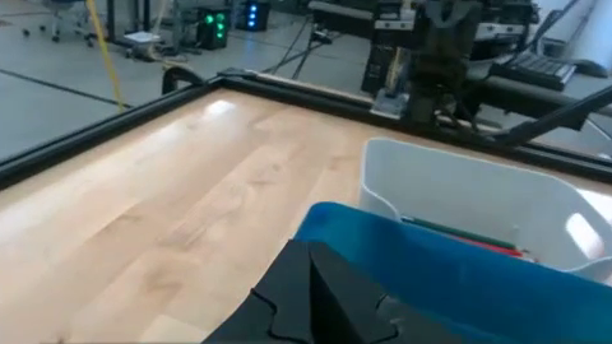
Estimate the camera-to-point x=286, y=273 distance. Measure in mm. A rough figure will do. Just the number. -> 83
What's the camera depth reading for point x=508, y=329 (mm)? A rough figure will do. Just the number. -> 312
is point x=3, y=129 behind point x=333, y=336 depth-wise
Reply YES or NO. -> YES
